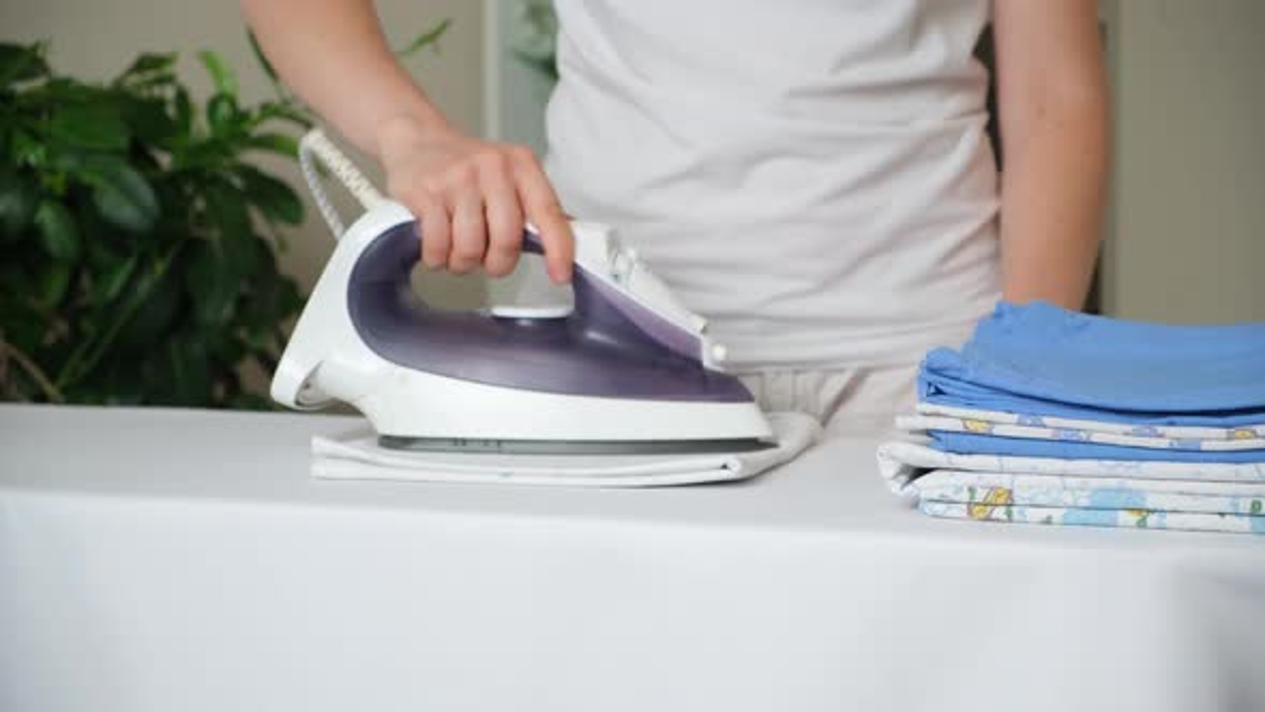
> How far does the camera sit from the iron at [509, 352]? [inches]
49.3 in
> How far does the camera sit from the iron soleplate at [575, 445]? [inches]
48.7 in
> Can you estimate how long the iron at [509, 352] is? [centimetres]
26.8 cm
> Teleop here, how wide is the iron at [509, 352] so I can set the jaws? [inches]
5.0 in
